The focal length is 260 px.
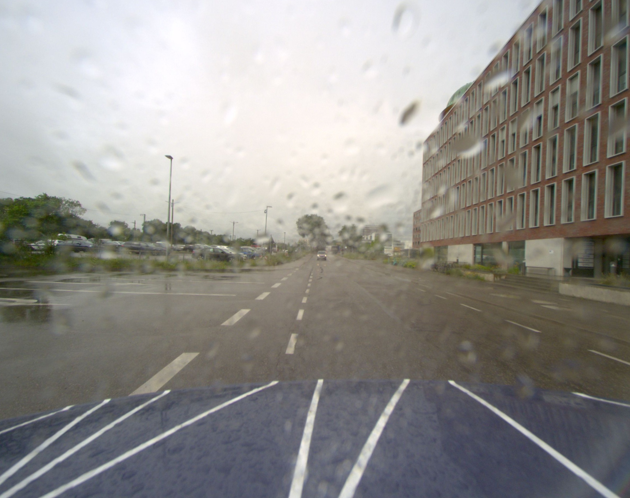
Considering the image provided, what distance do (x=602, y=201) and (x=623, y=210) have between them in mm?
1315

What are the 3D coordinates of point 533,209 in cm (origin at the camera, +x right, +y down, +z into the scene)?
(1685, -304, 1928)

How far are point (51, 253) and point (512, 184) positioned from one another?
37.1 m

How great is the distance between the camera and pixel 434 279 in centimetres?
1772

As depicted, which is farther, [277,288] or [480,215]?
[480,215]

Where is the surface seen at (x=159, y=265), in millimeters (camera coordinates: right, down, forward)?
(-11205, 1222, 18767)

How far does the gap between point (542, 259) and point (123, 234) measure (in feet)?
238

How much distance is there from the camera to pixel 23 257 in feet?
57.9

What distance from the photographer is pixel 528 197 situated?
19836 millimetres

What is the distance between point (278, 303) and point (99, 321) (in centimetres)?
444

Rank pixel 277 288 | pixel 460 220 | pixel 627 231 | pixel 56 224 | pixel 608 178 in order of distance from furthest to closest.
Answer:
pixel 460 220, pixel 56 224, pixel 608 178, pixel 627 231, pixel 277 288

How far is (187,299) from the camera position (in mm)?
8854

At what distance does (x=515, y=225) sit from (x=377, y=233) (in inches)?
1717

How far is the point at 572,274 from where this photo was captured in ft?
53.9

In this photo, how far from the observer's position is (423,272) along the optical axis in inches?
958

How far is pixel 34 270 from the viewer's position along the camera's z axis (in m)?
17.2

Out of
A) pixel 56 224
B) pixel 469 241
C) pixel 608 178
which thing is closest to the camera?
pixel 608 178

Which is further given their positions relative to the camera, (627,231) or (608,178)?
(608,178)

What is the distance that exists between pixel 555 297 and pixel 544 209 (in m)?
10.7

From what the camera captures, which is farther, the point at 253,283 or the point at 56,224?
the point at 56,224

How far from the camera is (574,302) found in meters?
9.83

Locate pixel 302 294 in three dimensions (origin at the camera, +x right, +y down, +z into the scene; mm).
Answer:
(-482, 1797, 10100)

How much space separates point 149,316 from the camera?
258 inches
